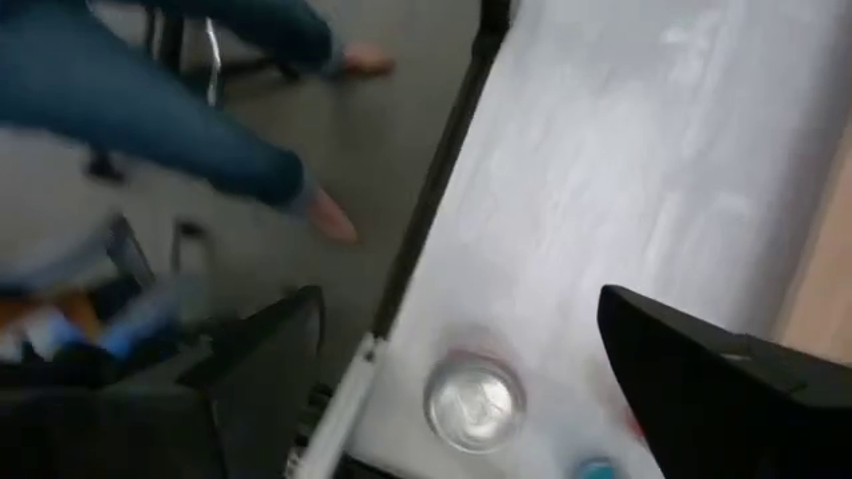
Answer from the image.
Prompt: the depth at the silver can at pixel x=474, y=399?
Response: The silver can at pixel x=474, y=399 is at a depth of 0.379 meters.

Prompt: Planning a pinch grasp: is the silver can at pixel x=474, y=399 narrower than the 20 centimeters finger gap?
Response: Yes

